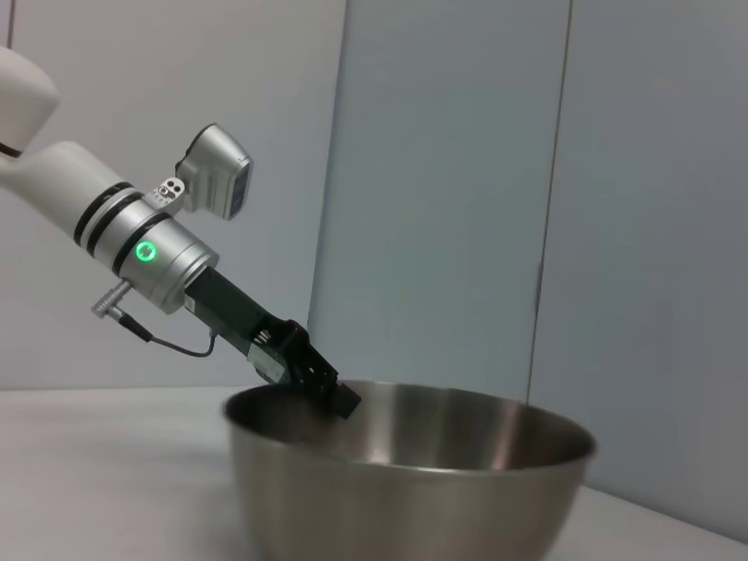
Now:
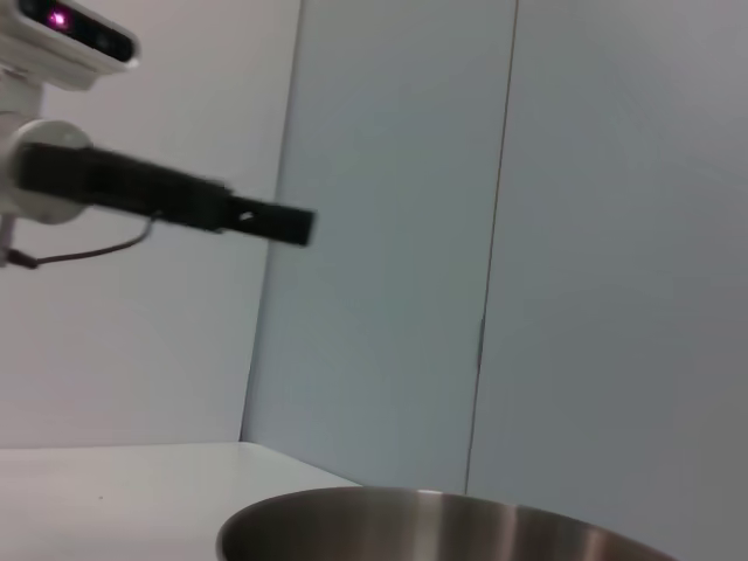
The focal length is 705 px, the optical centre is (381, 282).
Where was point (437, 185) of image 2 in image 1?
[494, 130]
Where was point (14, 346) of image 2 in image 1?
[90, 294]
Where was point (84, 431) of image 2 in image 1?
[157, 374]
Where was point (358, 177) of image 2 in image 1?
[413, 124]
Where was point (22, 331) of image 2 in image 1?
[97, 279]
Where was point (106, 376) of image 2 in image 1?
[176, 323]
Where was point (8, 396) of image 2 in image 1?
[87, 341]
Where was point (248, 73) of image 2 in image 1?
[302, 22]
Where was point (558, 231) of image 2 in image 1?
[619, 174]
